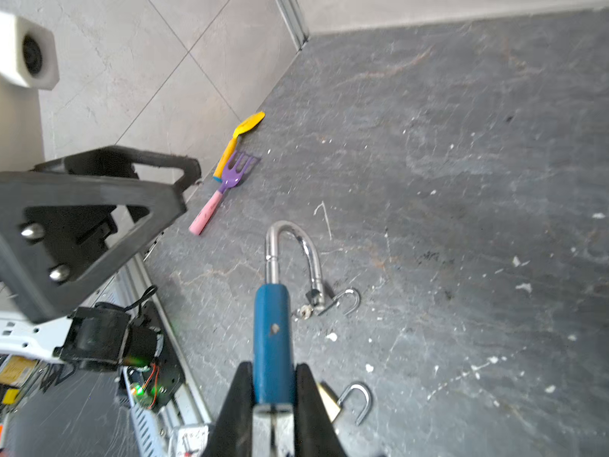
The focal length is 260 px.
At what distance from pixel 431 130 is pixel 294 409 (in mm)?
418

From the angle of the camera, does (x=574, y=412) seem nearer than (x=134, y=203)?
No

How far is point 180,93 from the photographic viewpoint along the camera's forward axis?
591 mm

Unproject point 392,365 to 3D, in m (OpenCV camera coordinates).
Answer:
(0.093, 0.138, 0.288)

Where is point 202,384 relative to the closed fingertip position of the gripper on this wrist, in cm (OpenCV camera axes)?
(-14.3, 17.2, 28.0)

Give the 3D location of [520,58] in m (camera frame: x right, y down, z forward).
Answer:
(0.289, -0.215, 0.387)

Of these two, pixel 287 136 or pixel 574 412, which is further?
pixel 287 136

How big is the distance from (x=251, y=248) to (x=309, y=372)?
0.385 metres

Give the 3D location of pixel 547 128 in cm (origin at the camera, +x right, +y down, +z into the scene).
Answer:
(27.6, -10.8, 33.2)

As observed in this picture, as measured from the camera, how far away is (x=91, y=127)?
0.495 meters

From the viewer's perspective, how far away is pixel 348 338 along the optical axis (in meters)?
0.319

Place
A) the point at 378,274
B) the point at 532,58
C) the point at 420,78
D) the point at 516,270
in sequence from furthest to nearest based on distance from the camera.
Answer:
1. the point at 420,78
2. the point at 532,58
3. the point at 378,274
4. the point at 516,270

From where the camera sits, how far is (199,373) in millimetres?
384

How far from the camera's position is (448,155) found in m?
0.368

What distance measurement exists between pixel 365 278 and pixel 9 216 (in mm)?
326

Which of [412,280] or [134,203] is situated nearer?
[134,203]

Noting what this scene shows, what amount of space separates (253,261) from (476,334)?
12.12 inches

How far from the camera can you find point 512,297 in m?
0.275

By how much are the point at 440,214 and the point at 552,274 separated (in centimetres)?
10.8

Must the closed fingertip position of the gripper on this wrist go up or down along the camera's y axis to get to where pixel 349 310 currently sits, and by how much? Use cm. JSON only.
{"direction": "down", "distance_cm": 4.6}

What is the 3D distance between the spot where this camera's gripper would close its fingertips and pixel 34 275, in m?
0.113

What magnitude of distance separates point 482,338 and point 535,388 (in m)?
0.045

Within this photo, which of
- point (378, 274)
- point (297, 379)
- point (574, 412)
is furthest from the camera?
point (378, 274)

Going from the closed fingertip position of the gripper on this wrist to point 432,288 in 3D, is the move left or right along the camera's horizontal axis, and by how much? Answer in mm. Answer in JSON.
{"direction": "right", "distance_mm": 154}

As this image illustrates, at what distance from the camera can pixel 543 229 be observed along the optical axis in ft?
0.951

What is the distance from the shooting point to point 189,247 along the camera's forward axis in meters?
0.532

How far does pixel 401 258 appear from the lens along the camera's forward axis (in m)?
0.334
